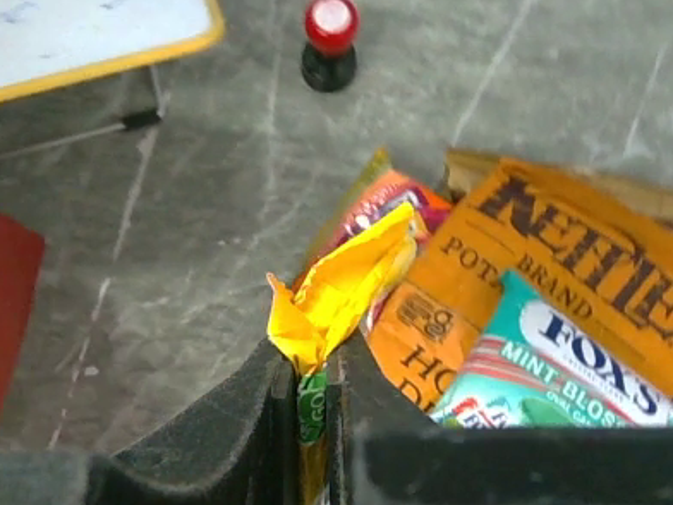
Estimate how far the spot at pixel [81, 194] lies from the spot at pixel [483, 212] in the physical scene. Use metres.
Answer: Approximately 0.277 m.
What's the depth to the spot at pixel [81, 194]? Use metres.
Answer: Approximately 0.476 m.
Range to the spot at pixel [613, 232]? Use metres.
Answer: Approximately 0.428 m.
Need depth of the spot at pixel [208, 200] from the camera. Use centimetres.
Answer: Approximately 47.9 cm.
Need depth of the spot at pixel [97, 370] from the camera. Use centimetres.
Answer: Approximately 45.0 cm.
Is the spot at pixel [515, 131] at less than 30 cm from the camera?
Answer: No.
